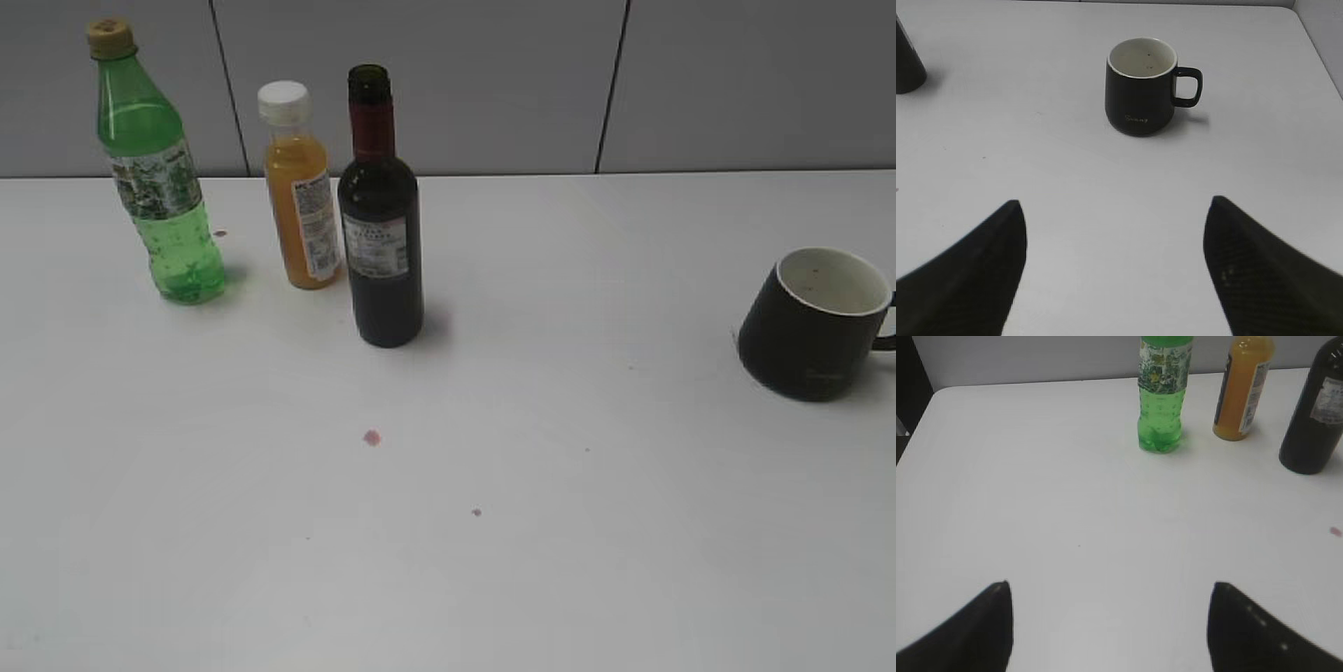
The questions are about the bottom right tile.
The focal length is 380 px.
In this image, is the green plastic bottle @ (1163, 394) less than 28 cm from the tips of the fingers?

no

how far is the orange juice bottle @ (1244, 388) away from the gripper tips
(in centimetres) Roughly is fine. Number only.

44

